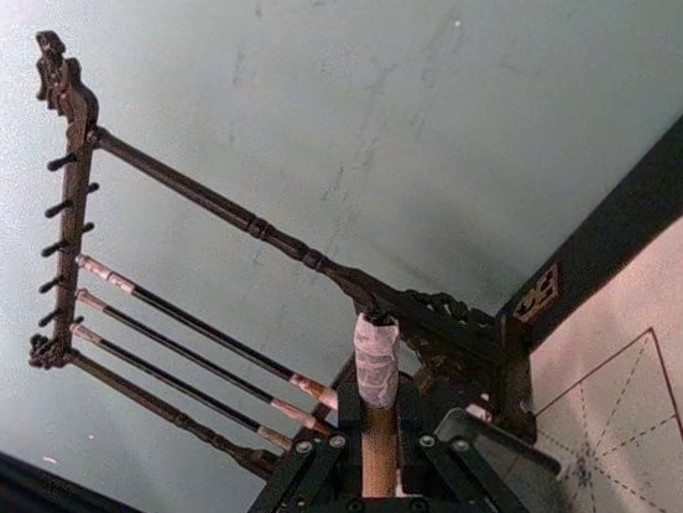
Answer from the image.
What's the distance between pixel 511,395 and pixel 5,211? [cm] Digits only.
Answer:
56.9
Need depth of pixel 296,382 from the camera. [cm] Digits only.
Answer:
36.8
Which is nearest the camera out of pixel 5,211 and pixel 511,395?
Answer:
pixel 511,395
